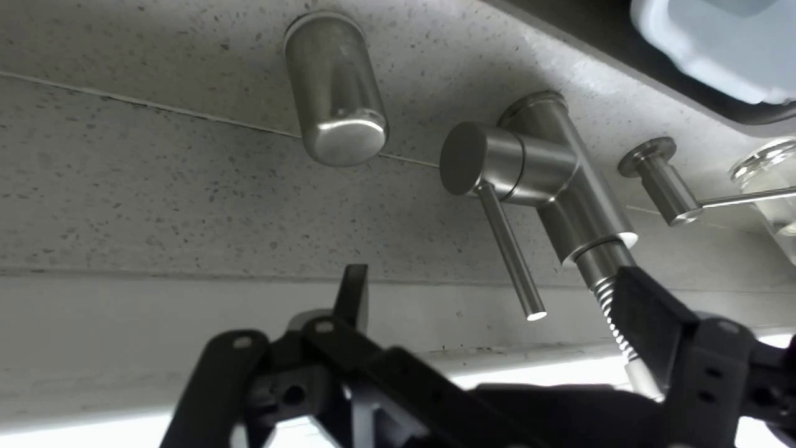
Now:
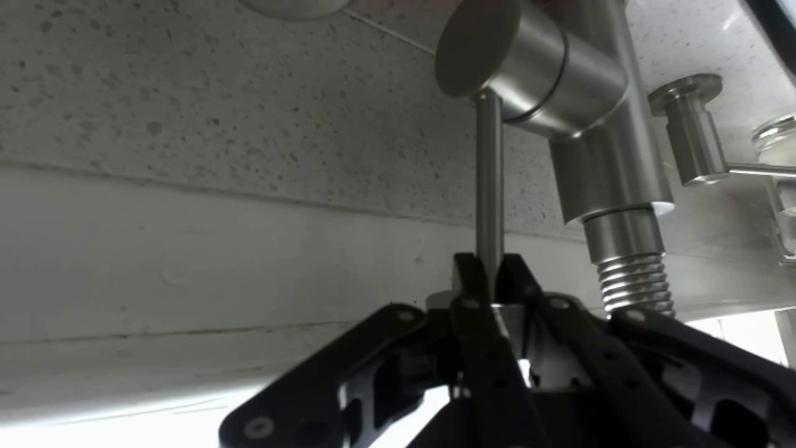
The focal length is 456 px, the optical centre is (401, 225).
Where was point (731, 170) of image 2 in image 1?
[704, 206]
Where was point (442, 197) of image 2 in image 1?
[468, 266]
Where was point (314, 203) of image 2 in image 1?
[376, 280]
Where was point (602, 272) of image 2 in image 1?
[597, 294]
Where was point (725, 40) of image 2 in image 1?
[657, 112]
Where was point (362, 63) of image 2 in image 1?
[392, 183]
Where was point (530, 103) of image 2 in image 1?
[510, 185]
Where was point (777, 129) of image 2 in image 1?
[747, 168]
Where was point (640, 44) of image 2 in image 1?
[593, 129]
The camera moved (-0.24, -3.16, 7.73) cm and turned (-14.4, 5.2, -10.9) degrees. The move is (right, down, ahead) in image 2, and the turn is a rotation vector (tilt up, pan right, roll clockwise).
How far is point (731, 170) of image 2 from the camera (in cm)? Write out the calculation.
In image 1: (704, 206)
Lens distortion: small
Without the rotation = (704, 206) rotated by (14.4, -5.2, 10.9) degrees = (663, 146)
Parallax in x = 663 - 731 = -68 px
Pixels from centre = 663 - 401 = 262 px
Depth = (focal length · move right - pixels from centre · move ahead) / parallax = (456 · (-0.24) - 262 · 7.73) / (-68) = (-109.44 - 2025.26) / (-68) = -2134.7 / (-68) = 31.4 cm
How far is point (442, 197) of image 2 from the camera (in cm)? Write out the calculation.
In image 1: (468, 266)
Lens distortion: small
Without the rotation = (468, 266) rotated by (14.4, -5.2, 10.9) degrees = (428, 159)
Parallax in y = 159 - 197 = -38 px
Pixels from centre = 159 - 225 = -66 px
Depth = (focal length · move down - pixels from centre · move ahead) / parallax = (456 · (-3.16) - (-66) · 7.73) / (-38) = (-1440.96 - (-510.18)) / (-38) = -930.78 / (-38) = 24.5 cm
